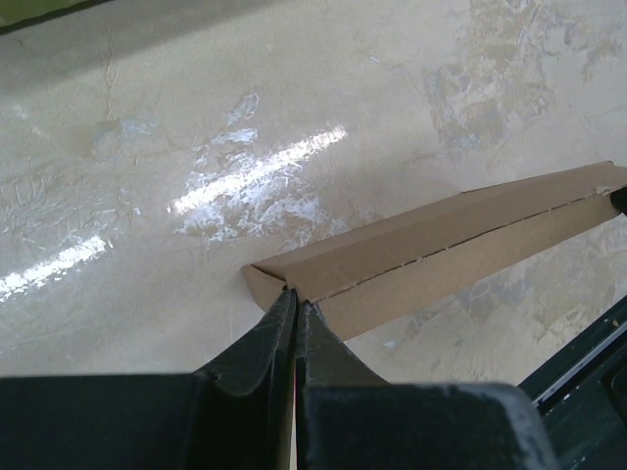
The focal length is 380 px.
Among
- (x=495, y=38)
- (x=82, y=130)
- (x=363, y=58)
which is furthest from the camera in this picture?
(x=495, y=38)

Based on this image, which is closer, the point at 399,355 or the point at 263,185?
the point at 263,185

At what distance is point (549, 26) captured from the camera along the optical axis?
0.371 m

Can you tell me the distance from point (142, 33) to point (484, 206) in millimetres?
249

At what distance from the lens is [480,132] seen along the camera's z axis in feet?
1.134

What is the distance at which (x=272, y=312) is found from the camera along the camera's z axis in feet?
0.388

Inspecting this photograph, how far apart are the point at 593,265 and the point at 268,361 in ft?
1.388

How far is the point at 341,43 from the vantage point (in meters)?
0.304

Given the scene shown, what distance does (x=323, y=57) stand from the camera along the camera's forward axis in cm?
30.0

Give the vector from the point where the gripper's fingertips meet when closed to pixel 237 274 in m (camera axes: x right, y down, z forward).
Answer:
(-0.052, 0.002, 0.130)

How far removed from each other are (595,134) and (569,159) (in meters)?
0.045

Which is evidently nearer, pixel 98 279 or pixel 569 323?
pixel 98 279

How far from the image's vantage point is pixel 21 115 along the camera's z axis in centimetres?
23.8

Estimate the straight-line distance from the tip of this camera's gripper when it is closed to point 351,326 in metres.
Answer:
0.024

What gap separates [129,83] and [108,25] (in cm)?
4.0

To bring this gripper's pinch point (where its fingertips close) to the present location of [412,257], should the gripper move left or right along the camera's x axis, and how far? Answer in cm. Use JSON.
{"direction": "right", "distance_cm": 4.8}

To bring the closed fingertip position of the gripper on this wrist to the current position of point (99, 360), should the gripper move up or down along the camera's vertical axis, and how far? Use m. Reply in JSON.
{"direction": "down", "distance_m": 0.057}

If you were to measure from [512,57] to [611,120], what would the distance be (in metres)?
0.139

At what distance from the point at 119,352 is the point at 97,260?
0.063m

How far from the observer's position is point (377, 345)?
0.313 meters

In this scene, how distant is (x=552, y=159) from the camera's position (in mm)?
372

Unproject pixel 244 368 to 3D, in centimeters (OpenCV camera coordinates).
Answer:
(-1.5, 2.7, 7.7)

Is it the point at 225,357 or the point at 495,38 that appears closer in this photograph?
the point at 225,357

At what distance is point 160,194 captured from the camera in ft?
0.862

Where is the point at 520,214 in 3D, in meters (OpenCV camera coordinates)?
(0.100, -0.012, 0.189)

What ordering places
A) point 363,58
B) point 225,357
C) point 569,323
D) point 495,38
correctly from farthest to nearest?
point 569,323
point 495,38
point 363,58
point 225,357

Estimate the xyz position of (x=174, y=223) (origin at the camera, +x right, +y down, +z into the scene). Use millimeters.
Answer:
(-101, -10, 266)
